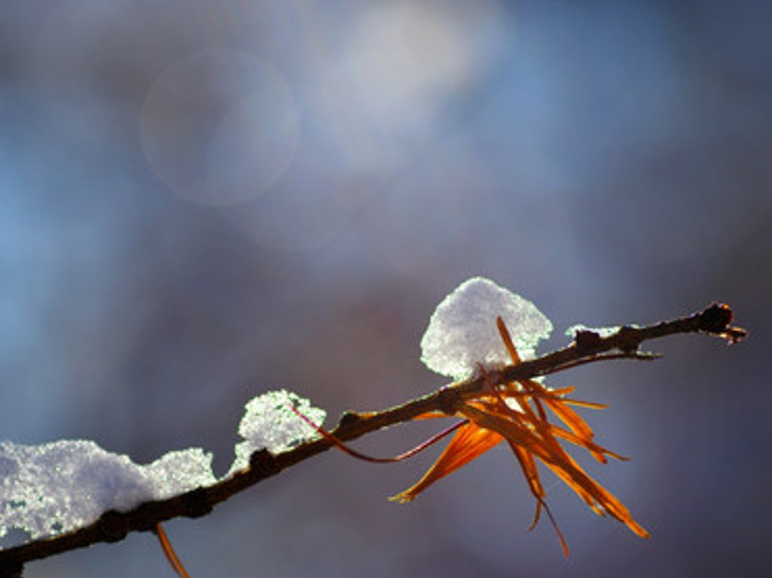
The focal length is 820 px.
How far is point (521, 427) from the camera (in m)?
0.090
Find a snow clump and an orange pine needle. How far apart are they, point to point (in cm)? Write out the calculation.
Snow clump: at (275, 425), depth: about 9.2 cm
Orange pine needle: at (529, 441), depth: about 9.0 cm
Offset in the image plane: about 2.8 cm
Depth offset = 9.2 - 9.0 = 0.2 cm
Straight-line distance = sqrt(offset in the image plane^2 + depth offset^2) = sqrt(2.8^2 + 0.2^2) = 2.8 cm
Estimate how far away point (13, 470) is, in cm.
8.9
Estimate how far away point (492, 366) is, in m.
0.092
